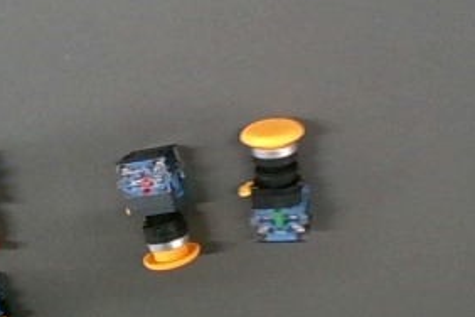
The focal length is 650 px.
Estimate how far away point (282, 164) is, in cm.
41.2
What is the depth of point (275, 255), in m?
0.463
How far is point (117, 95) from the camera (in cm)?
44.3
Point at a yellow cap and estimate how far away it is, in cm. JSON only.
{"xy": [270, 134], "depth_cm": 41.1}
